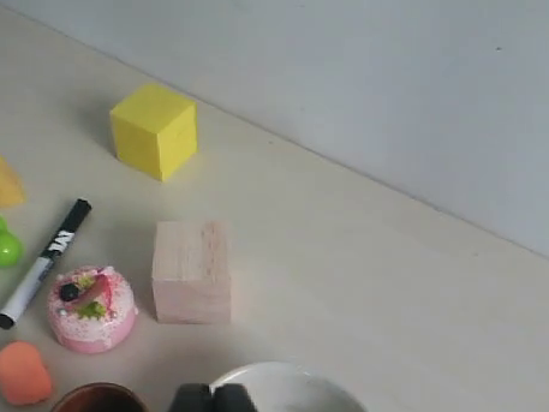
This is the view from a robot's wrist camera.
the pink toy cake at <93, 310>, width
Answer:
6.5 cm
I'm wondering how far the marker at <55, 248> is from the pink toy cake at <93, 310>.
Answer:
11.0 cm
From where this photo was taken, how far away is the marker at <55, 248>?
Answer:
52.5 cm
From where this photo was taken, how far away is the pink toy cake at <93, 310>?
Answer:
44.0 cm
